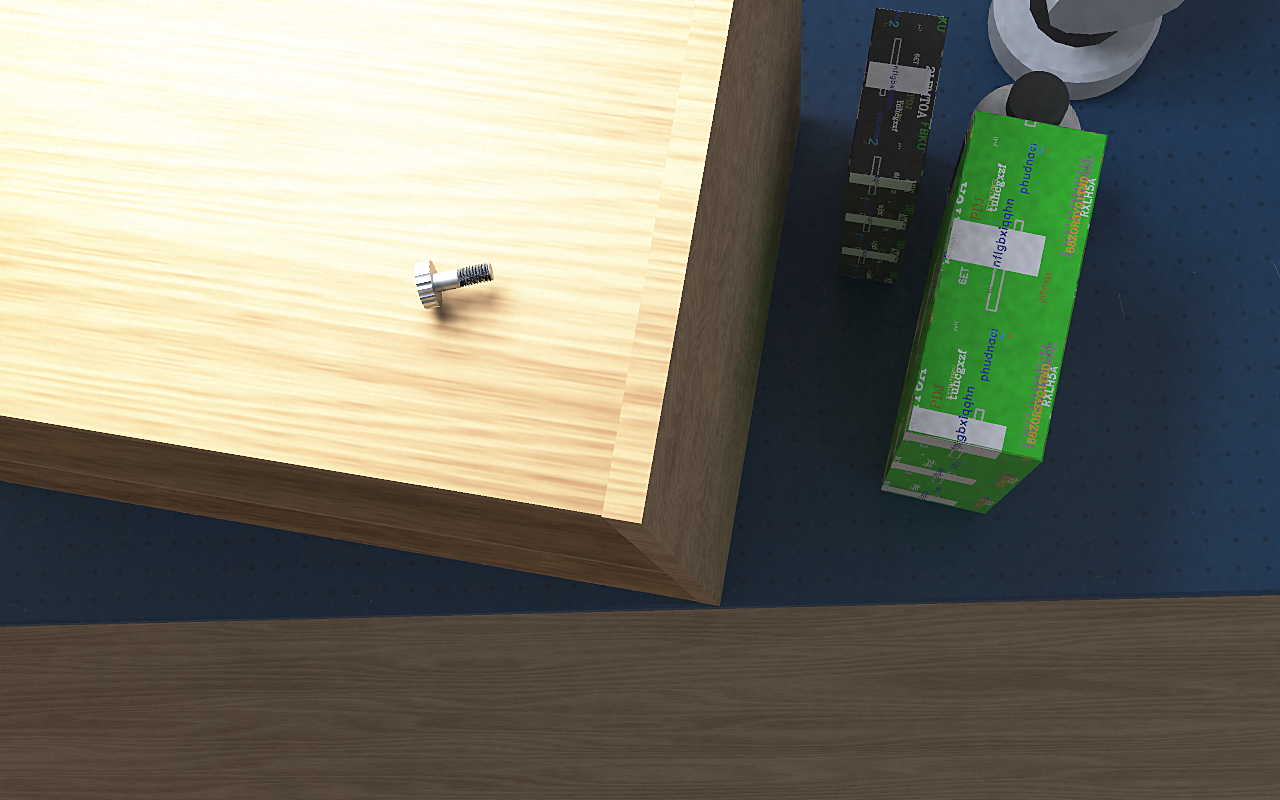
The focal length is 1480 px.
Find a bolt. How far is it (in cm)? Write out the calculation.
Pixel: (446, 280)
Opposite edges: (417, 286), (492, 271)
Size in pixels = √((492 − 417)² + (286 − 271)²) = 76 px
Real size ≈ 2.3 cm
Depth = focal length × real size / size in pixels = 1480 × 2.3 / 76 = 44.8 cm
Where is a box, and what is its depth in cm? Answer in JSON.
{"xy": [995, 313], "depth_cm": 68.8}
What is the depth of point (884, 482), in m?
0.853
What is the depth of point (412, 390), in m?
0.451
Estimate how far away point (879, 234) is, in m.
0.819
